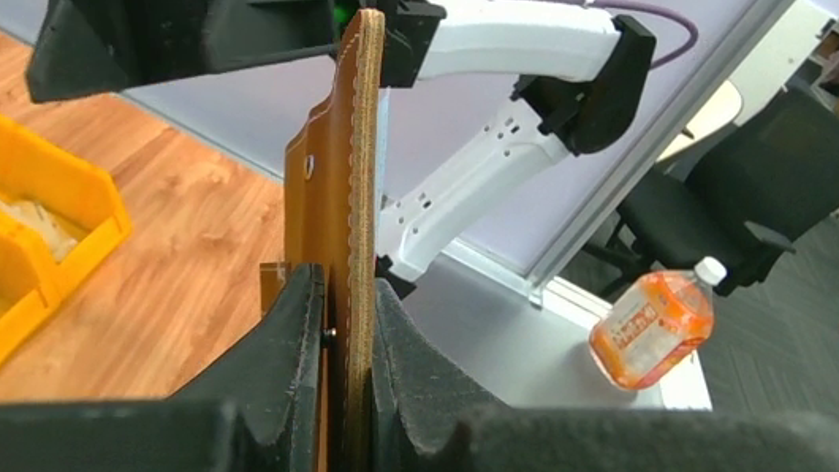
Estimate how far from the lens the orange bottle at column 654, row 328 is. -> 84.8 centimetres
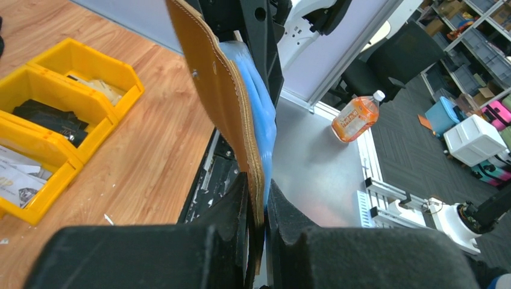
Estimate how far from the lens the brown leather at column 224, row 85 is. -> 11.7 centimetres
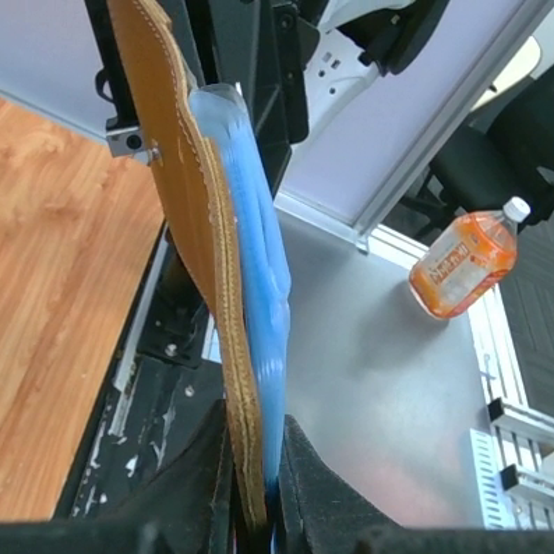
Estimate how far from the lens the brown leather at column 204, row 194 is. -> 11.3 centimetres
